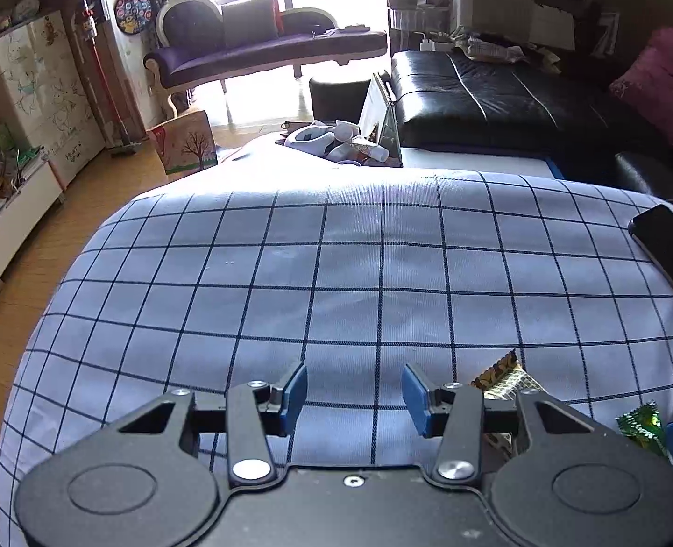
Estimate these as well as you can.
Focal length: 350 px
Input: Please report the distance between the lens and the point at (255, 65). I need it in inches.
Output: Around 76.6 in.
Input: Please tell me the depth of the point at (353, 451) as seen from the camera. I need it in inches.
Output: Estimated at 6.0 in.
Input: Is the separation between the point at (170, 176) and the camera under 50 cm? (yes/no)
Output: no
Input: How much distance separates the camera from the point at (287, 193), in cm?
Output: Somewhere near 26.9 cm.
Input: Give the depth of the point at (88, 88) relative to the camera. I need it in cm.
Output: I'd say 171.2 cm.
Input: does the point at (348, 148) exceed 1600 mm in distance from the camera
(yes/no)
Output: no
